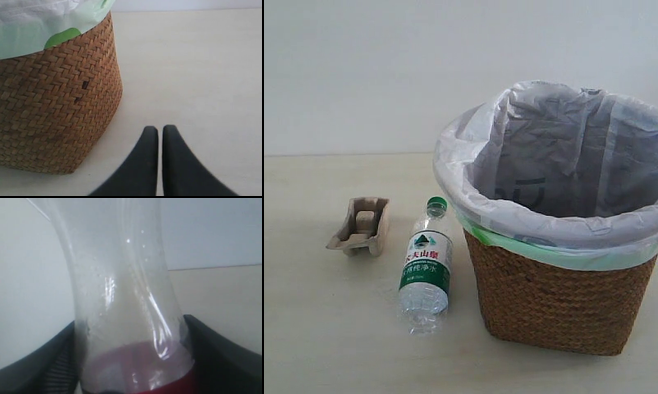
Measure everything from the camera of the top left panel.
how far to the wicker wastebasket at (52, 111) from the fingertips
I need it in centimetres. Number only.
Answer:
16.2
